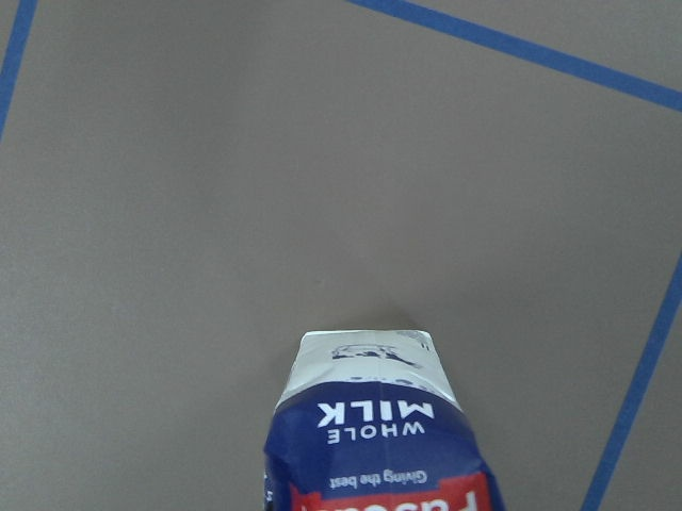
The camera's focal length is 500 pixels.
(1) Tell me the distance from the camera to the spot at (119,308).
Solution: ~29.0 centimeters.
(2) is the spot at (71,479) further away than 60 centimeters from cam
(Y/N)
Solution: N.
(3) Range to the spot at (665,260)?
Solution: ~27.7 centimeters.
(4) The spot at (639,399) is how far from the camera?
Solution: ~28.4 centimeters.
